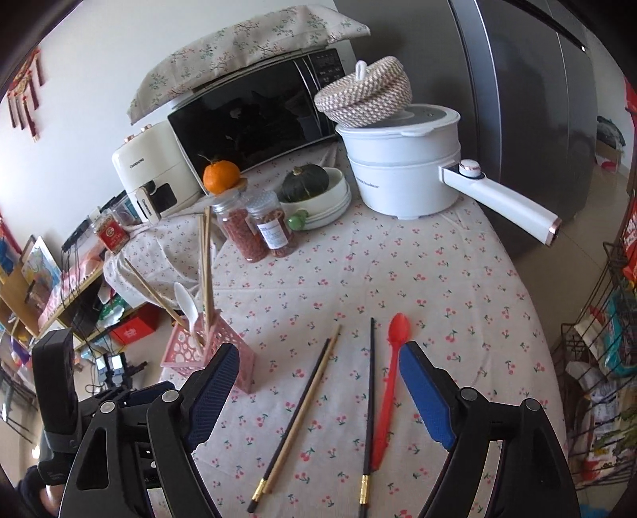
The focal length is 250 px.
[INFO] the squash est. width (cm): 10.3
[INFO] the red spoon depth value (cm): 24.6
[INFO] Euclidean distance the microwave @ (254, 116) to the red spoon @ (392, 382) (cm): 60.7
